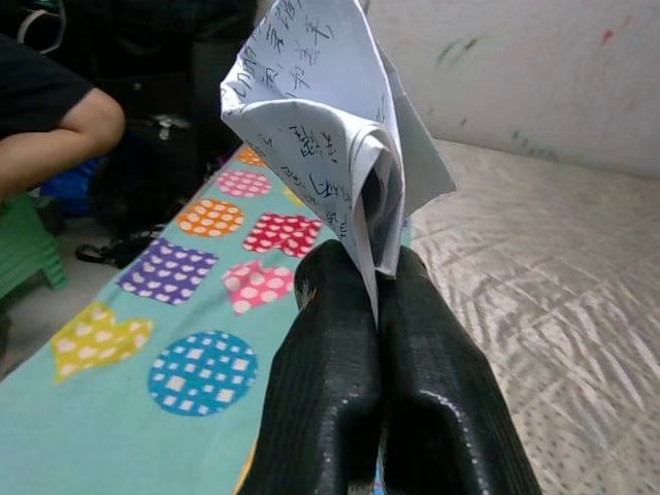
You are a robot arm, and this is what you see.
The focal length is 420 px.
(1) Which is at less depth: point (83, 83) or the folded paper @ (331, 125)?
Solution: the folded paper @ (331, 125)
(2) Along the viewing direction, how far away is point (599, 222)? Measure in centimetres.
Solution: 104.5 cm
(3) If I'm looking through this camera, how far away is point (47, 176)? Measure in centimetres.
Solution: 87.4 cm
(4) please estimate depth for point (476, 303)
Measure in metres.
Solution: 0.713 m
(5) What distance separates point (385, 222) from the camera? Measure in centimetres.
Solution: 8.2 cm
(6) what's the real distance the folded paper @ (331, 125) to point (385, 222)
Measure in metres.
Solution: 0.022 m
